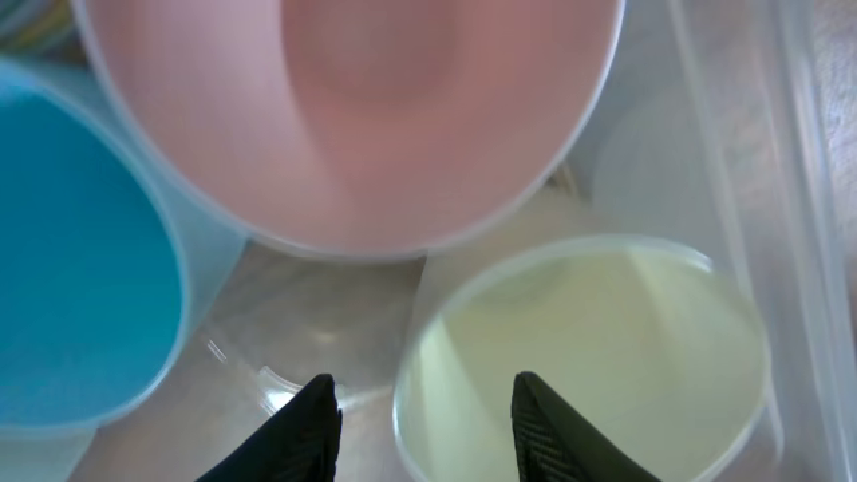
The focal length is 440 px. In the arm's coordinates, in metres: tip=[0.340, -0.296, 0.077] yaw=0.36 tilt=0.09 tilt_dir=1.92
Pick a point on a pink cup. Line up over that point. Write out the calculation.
Pink cup: at (367, 121)
Spot straight below the gripper: (428, 261)
Gap right in the image ≈ -0.021 m
Gap up in the image ≈ 0.051 m
Image right, in the arm's axes = (cos(yaw), sin(yaw)) = (cos(0.36), sin(0.36)) = (0.936, 0.352)
Image up, in the arm's axes = (-sin(yaw), cos(yaw)) = (-0.352, 0.936)
Move = gap right * image right + gap up * image up = -0.021 * (0.936, 0.352) + 0.051 * (-0.352, 0.936) = (-0.038, 0.040) m
Goal = tip + move = (0.340, -0.296) + (-0.038, 0.040) = (0.302, -0.256) m
Length of the move = sqrt((-0.038)^2 + 0.040^2) = 0.055 m
Lined up to begin with (within 0.02 m)? 0.055 >= 0.02, so no
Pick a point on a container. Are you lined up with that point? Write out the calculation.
Container: at (78, 342)
Spot straight below the gripper: (428, 261)
Gap right in the image ≈ -0.088 m
Gap up in the image ≈ 0.002 m
Image right, in the arm's axes = (cos(yaw), sin(yaw)) = (cos(0.36), sin(0.36)) = (0.936, 0.352)
Image up, in the arm's axes = (-sin(yaw), cos(yaw)) = (-0.352, 0.936)
Move = gap right * image right + gap up * image up = -0.088 * (0.936, 0.352) + 0.002 * (-0.352, 0.936) = (-0.083, -0.029) m
Goal = tip + move = (0.340, -0.296) + (-0.083, -0.029) = (0.257, -0.325) m
Length of the move = sqrt((-0.083)^2 + (-0.029)^2) = 0.088 m
Lined up (within 0.02 m)? 0.088 >= 0.02, so no
